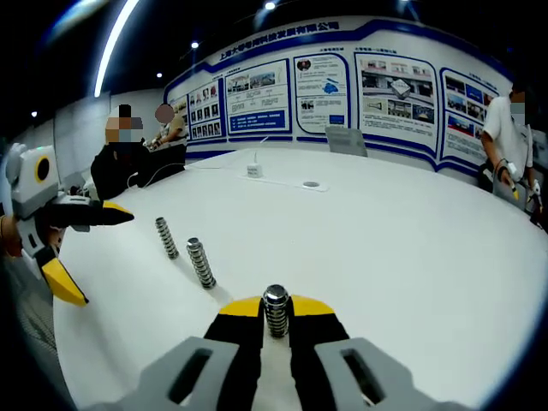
The photo places the point at 398,211 at a depth of 0.301 m.
The point at 200,331 has a depth from the camera of 0.120 m.
The point at 155,110 is more remote from the camera than the point at 400,235 by 3.045 m.
The depth of the point at 301,162 is 0.697 m.
The camera sees the point at 227,162 at a depth of 0.770 m.
The point at 360,139 is at a depth of 1.349 m.
